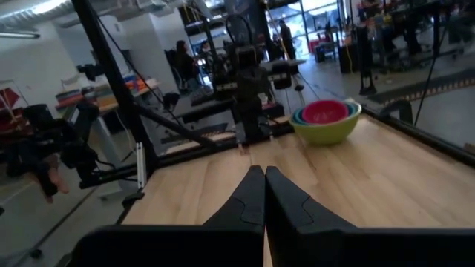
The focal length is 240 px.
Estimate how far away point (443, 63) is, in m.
3.641
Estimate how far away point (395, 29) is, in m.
3.813
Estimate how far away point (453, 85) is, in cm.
289.9
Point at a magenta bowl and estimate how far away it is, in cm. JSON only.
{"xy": [324, 111], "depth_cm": 68.0}
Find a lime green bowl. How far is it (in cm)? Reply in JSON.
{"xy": [326, 127], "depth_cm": 59.9}
